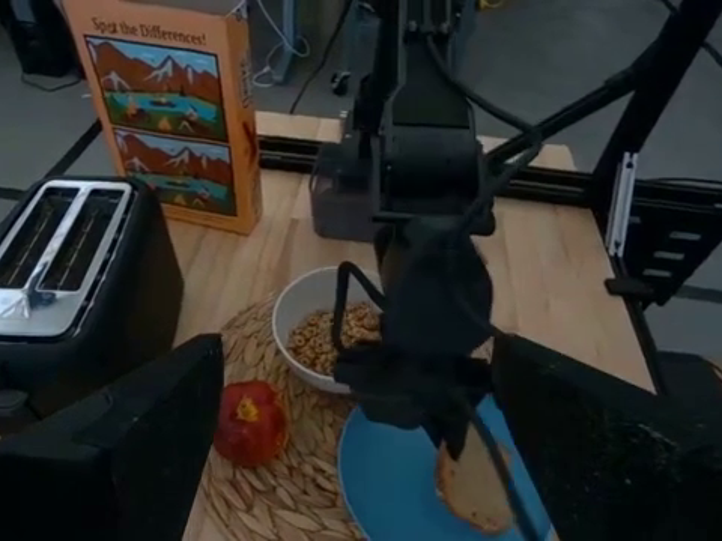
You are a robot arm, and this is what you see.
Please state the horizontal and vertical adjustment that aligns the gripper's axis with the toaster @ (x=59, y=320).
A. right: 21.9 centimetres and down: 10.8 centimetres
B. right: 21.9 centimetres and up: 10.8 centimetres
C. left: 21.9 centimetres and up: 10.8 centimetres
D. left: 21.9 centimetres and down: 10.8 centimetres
D. left: 21.9 centimetres and down: 10.8 centimetres
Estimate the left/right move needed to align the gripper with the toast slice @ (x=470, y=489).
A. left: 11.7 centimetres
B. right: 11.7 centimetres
B. right: 11.7 centimetres
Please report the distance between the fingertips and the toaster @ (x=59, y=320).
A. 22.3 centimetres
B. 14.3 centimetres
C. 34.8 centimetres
C. 34.8 centimetres
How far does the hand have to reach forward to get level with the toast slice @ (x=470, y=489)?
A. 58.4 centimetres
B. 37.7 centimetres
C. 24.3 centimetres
C. 24.3 centimetres
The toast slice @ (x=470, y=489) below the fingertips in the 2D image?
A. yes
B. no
A. yes
